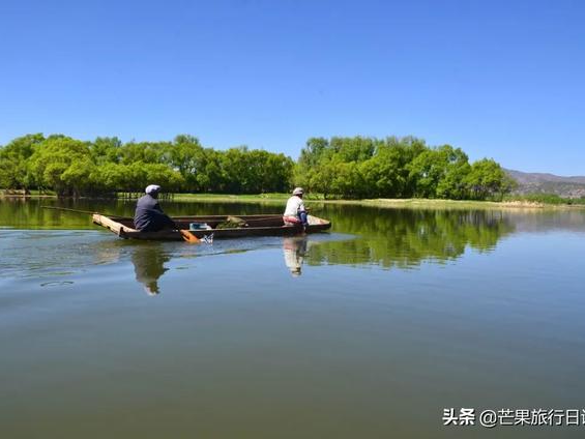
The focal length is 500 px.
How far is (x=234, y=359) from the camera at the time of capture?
6338 mm

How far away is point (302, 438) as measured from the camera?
14.9 ft

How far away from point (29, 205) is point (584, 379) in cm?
5367

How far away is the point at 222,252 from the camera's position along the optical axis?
1640 centimetres

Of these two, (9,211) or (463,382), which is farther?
(9,211)

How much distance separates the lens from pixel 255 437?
4563mm

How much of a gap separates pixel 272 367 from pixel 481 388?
2.46 m

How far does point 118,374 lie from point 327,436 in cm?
259

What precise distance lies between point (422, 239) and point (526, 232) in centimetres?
1109

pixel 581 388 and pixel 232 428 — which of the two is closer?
pixel 232 428

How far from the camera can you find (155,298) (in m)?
9.56

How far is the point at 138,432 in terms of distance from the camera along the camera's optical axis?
14.7 ft

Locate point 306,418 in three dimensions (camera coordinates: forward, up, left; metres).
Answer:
(4.89, -1.95, -0.14)

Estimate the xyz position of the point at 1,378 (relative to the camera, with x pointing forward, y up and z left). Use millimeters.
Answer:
(5480, -1771, 3240)

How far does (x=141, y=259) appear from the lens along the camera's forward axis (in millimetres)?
14127

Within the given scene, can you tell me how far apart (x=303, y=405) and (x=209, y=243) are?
13434 mm

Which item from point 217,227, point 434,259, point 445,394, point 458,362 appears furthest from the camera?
point 217,227

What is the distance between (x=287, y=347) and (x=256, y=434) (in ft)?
7.64

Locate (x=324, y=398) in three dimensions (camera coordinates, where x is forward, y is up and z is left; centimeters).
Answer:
(535, -191, -34)

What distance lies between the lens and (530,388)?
5.89 meters

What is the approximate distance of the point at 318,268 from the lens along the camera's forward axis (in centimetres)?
1393

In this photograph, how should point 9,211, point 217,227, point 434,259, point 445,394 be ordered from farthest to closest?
1. point 9,211
2. point 217,227
3. point 434,259
4. point 445,394

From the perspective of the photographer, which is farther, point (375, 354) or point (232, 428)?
point (375, 354)
